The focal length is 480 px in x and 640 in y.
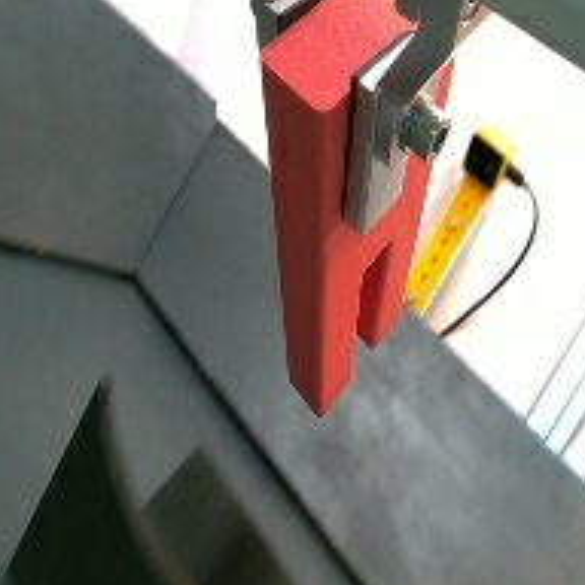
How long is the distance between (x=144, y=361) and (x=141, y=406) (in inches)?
2.15

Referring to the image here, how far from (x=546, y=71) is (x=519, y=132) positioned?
6.5cm

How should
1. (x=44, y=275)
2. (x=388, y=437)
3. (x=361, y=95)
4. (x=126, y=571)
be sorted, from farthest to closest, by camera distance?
(x=388, y=437) > (x=44, y=275) > (x=126, y=571) > (x=361, y=95)

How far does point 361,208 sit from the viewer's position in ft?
0.422

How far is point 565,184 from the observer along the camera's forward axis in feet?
1.763

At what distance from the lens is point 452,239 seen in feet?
1.805

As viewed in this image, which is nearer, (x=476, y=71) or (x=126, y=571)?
(x=126, y=571)

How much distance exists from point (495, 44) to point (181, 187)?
16.39 inches

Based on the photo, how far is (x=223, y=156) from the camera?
591mm

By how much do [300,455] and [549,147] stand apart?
1.322 ft

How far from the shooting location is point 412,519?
0.389m

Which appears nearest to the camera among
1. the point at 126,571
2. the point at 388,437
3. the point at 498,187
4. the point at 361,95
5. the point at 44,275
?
the point at 361,95

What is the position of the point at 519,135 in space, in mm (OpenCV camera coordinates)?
(276, -143, 565)

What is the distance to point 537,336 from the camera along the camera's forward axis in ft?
1.759

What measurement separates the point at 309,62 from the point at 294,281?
0.216 feet

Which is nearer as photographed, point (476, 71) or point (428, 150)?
point (428, 150)

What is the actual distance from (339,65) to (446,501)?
0.353 m

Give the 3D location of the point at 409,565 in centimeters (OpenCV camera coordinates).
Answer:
(9.0, 15.7, 37.1)

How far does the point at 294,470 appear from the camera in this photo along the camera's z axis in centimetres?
39.8

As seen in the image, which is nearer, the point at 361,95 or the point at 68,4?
the point at 361,95

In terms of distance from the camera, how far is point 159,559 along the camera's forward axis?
0.573ft

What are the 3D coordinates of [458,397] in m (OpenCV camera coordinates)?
(0.157, 0.074, 0.452)

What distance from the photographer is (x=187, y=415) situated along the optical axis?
0.386 meters
